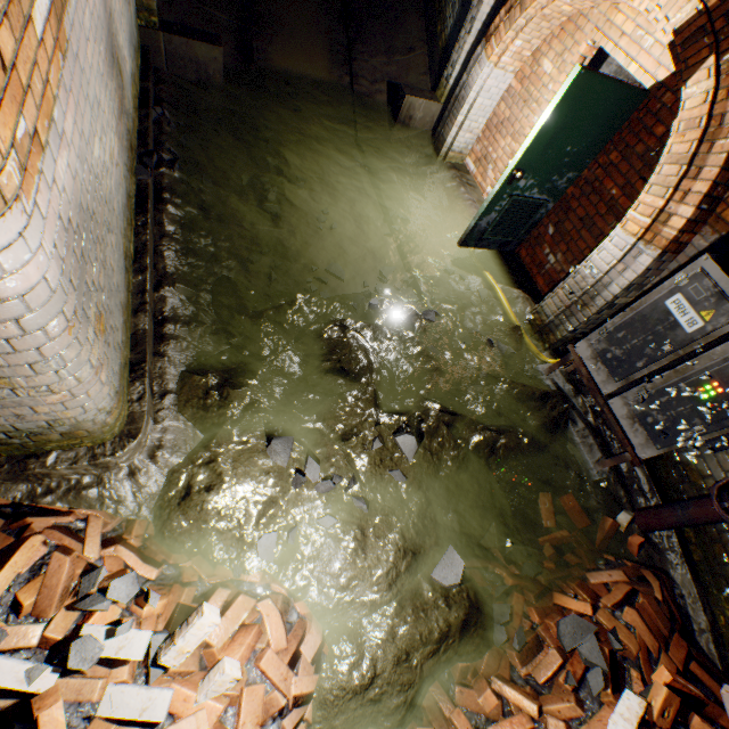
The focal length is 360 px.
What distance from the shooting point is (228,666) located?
78.9 inches

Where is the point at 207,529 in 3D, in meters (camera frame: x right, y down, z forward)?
(-1.06, 1.12, 2.48)

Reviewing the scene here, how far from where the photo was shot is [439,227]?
18.1 feet

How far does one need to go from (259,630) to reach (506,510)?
2.43 meters

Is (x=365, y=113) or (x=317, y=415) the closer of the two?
(x=317, y=415)

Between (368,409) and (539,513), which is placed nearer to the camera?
(368,409)

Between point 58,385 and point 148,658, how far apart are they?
1548mm

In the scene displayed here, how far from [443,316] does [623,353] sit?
6.06 feet

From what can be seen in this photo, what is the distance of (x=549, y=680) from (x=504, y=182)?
15.1 ft

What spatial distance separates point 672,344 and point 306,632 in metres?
3.52

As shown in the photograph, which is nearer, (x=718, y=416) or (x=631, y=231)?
(x=718, y=416)

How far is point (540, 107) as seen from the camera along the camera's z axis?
4.76 m

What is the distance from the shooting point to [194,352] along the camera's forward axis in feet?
10.2

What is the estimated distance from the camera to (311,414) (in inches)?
125

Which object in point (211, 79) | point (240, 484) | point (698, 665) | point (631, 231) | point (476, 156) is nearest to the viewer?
point (240, 484)

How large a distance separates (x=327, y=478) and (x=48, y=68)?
2632mm

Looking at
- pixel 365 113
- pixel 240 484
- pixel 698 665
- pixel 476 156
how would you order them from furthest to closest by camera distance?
pixel 365 113
pixel 476 156
pixel 698 665
pixel 240 484

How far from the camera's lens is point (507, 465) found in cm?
353

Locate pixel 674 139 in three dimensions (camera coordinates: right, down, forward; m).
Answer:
(2.62, -1.90, 3.07)

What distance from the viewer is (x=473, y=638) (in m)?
2.61

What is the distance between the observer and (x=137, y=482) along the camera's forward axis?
242 centimetres

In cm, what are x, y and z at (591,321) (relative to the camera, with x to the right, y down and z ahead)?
(252, -47, 405)

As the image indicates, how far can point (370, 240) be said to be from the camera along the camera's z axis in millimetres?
5160
